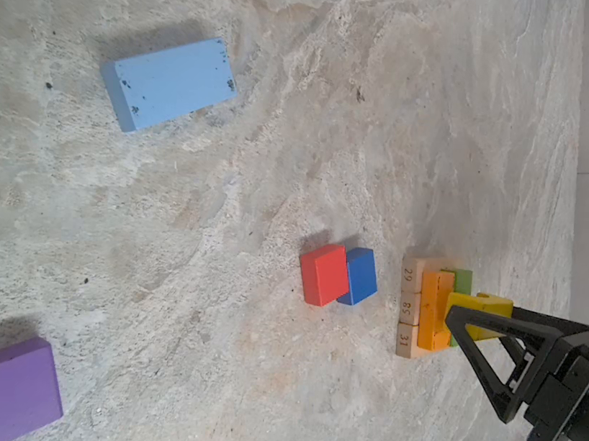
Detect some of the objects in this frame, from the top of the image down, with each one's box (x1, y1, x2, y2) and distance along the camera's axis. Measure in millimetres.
blue block: [102, 39, 236, 132], 217 mm
red block: [300, 245, 350, 306], 308 mm
blue block: [337, 248, 377, 305], 335 mm
wooden block: [401, 256, 452, 294], 389 mm
wooden block: [399, 292, 420, 326], 394 mm
wooden block: [395, 323, 429, 359], 391 mm

